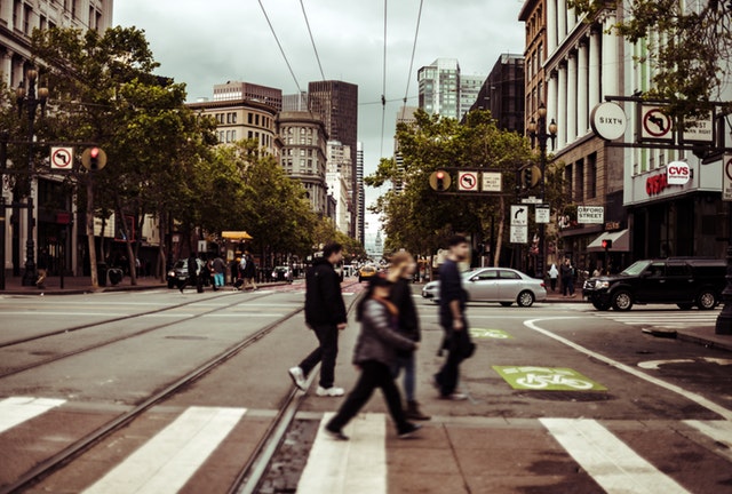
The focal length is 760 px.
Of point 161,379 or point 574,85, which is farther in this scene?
point 574,85

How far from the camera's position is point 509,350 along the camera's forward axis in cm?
1397

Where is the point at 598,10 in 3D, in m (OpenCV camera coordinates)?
(4.61, -4.68, 15.04)

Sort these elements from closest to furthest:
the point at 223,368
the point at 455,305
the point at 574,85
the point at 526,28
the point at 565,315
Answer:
the point at 455,305 < the point at 223,368 < the point at 565,315 < the point at 574,85 < the point at 526,28

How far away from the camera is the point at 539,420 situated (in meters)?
7.89

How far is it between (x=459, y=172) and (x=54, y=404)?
1131 inches

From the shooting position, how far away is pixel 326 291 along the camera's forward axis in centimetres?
852

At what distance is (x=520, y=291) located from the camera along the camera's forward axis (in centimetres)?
2831

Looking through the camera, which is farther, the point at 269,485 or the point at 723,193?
the point at 723,193

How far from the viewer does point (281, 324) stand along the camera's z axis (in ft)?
60.6

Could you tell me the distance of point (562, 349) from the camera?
14.4m

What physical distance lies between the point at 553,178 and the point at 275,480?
132ft

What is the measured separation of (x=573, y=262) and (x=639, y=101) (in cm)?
3790

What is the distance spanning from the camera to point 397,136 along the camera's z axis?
43625 mm

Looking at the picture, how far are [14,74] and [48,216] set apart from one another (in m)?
9.61

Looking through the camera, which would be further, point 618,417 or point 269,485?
point 618,417

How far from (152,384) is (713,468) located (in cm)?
646

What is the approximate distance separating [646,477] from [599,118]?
13.4 m

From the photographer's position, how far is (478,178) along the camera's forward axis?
115 ft

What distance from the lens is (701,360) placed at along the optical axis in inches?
526

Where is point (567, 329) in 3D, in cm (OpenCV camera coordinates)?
(496, 204, 1862)

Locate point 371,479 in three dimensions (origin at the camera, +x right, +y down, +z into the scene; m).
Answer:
(0.04, 1.71, 5.59)

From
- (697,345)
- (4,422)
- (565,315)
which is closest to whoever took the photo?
(4,422)
